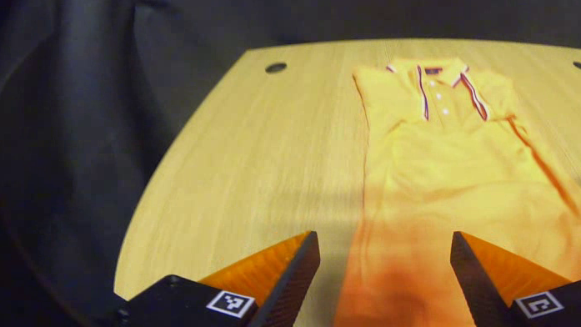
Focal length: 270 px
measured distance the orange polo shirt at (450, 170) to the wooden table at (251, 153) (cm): 27.6
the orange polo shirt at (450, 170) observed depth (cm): 27.5
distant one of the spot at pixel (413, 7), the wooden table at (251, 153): spot at pixel (413, 7)
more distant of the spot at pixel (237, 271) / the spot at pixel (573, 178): spot at pixel (573, 178)
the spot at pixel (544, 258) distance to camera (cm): 16.4
